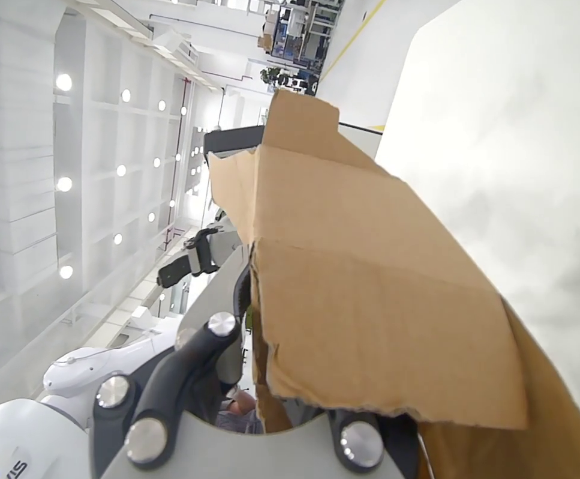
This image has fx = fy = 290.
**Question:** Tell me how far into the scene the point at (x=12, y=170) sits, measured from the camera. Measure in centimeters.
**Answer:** It's about 342.0 centimeters away.

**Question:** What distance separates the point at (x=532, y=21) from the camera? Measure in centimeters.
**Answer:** 25.7 centimeters.

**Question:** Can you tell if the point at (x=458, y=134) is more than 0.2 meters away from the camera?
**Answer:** yes

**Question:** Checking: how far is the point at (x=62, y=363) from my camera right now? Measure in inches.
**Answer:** 19.2 inches.

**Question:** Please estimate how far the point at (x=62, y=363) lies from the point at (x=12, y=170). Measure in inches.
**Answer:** Somewhere around 182.0 inches.

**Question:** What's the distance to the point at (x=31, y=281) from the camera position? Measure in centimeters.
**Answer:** Looks like 391.7 centimeters.

